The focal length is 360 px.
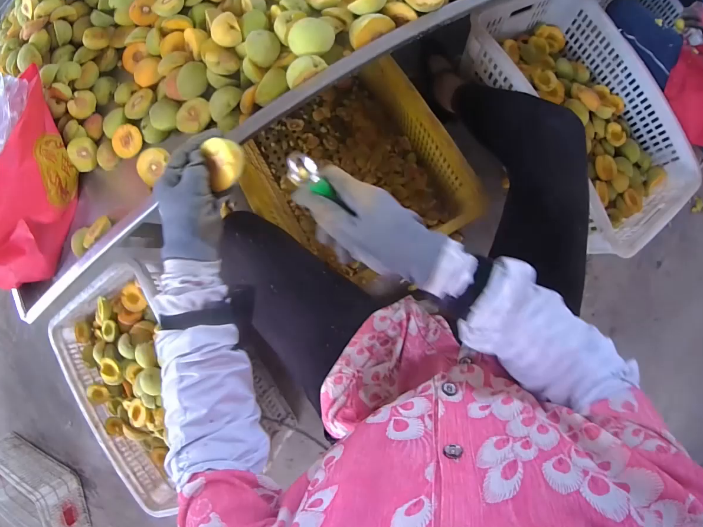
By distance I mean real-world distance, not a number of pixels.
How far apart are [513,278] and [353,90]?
0.746 metres

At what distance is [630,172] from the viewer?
625mm

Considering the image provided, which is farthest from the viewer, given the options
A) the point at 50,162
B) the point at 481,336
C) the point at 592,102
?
the point at 592,102

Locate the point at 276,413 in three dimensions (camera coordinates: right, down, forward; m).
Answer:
(-0.174, 0.362, 0.810)

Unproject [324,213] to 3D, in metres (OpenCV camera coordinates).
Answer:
(-0.025, -0.046, 0.338)

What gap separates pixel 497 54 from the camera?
1.809 feet

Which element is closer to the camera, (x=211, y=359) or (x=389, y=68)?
(x=211, y=359)

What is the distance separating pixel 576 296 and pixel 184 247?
52.8 cm

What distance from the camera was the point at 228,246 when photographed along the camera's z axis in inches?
19.21

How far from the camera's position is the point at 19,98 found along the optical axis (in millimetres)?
332

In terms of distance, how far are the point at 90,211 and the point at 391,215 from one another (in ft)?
1.731

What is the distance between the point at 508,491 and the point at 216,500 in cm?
22.2

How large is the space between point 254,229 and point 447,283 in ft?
0.988

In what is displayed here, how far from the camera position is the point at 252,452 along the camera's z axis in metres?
0.318

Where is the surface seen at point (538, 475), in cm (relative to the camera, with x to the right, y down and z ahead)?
(12.6, 13.6, 18.5)

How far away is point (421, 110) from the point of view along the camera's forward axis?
23.33 inches

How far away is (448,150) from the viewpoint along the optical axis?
1.919 ft

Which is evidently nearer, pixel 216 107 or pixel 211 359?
pixel 211 359

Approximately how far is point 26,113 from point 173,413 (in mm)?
446

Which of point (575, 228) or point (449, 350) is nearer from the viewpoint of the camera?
point (449, 350)

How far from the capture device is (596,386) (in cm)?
24.7

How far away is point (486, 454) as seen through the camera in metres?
0.225

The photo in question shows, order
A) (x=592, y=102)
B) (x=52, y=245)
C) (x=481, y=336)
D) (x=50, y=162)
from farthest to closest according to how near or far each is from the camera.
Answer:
1. (x=592, y=102)
2. (x=52, y=245)
3. (x=50, y=162)
4. (x=481, y=336)
